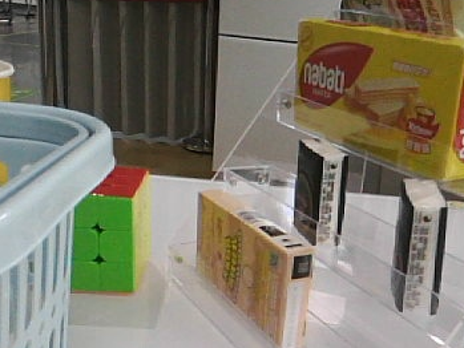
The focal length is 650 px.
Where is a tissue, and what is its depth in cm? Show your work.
Location: (420, 246)
Endpoints: (413, 310), (425, 181)
Span in the image = sqrt((425 - 413)**2 + (310 - 181)**2) = 130 px
Real span ~ 8.1 cm
Depth = focal length * real span / span in the image = 650 * 8.1 / 130 = 40.5 cm
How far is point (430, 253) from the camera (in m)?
0.40
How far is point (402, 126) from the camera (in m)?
0.48
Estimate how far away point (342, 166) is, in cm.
49.2
